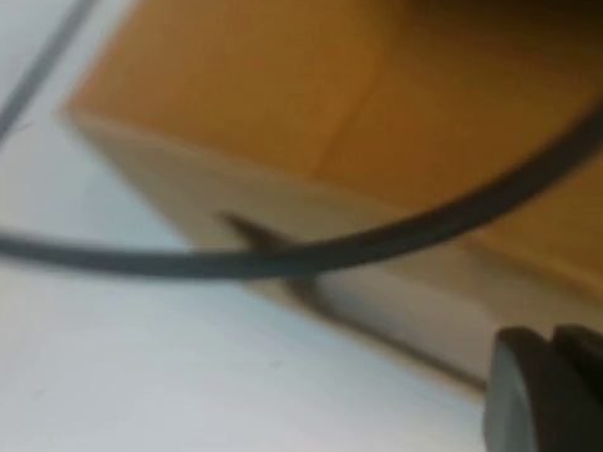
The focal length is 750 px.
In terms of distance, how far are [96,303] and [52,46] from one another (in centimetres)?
33.3

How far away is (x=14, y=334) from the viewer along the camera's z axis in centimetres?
54.6

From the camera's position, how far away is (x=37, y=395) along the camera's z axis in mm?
506

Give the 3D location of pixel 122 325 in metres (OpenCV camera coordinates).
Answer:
(-0.125, 0.070, 0.519)

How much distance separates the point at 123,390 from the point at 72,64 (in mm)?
369

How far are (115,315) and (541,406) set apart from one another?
47.7cm

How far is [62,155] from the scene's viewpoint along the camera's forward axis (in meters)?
0.650

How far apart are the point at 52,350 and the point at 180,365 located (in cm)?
10.5

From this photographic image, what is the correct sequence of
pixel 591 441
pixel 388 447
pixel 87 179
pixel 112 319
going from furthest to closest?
pixel 87 179 > pixel 112 319 > pixel 388 447 > pixel 591 441

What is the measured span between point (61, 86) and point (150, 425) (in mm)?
378

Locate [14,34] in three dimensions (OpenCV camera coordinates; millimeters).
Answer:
(-305, -204, 792)

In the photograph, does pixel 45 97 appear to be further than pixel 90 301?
Yes

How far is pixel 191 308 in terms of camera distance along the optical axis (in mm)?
510

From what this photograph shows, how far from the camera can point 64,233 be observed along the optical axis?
1.941 ft

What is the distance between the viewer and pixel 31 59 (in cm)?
75.2

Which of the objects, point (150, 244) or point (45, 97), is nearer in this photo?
point (150, 244)

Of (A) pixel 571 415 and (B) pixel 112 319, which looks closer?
(A) pixel 571 415

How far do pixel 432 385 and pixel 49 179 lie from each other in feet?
1.246

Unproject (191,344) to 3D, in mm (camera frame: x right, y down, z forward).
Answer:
(-73, 78, 492)

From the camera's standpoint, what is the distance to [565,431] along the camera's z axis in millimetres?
70

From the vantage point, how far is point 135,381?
0.489 m

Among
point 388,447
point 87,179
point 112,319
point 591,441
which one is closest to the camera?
point 591,441

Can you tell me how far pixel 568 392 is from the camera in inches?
3.29
